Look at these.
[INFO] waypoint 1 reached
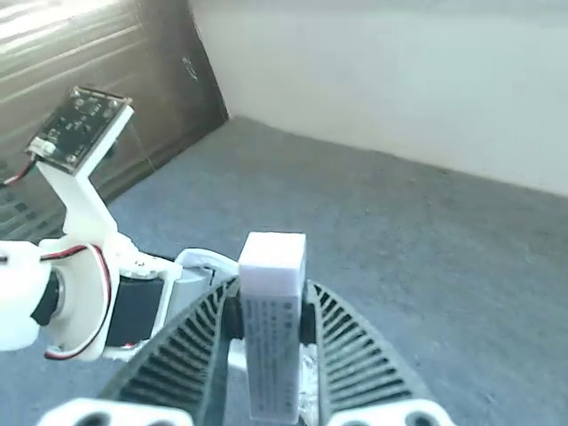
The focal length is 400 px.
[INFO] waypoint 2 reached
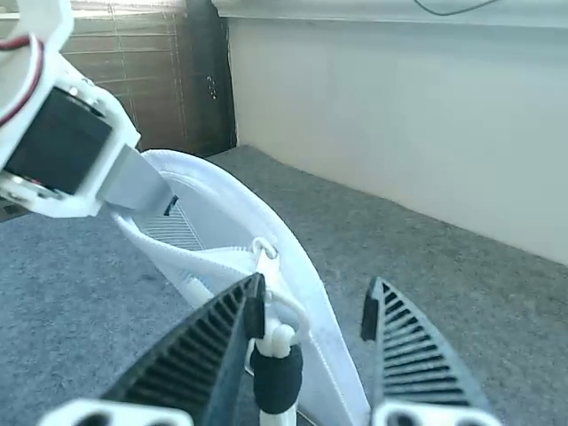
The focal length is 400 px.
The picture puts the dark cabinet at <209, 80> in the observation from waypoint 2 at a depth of 783 mm.
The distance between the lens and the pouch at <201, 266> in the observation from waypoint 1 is 234 mm.
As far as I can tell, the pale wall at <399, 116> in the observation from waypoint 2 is 584 mm from the camera.
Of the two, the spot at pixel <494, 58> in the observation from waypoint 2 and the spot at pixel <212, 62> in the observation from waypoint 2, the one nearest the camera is the spot at pixel <494, 58> in the observation from waypoint 2.
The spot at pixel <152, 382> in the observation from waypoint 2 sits 81 mm from the camera.
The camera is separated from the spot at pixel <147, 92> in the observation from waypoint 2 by 705 mm.
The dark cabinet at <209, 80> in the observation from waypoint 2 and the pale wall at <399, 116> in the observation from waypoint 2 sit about 396 mm from each other.
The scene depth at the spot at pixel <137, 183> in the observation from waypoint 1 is 732 mm.
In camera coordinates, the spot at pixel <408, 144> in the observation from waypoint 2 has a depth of 590 mm.
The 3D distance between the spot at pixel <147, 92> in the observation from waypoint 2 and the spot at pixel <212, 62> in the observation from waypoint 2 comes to 145 mm.
